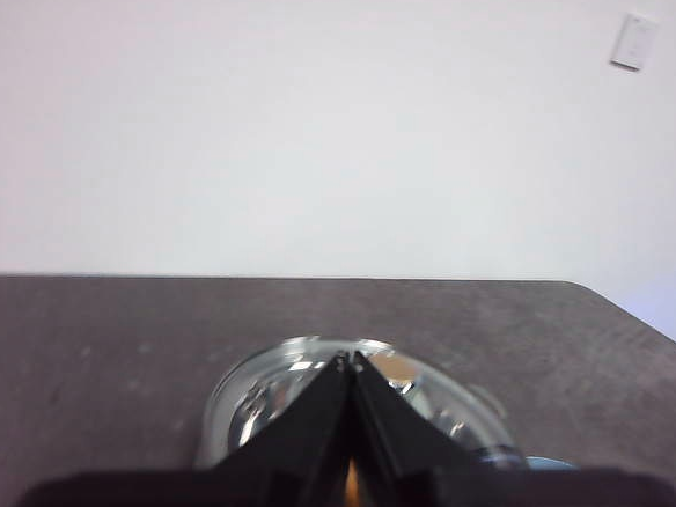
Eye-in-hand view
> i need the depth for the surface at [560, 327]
968mm
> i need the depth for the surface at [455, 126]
929mm
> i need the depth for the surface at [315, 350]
469mm
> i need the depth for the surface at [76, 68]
686mm
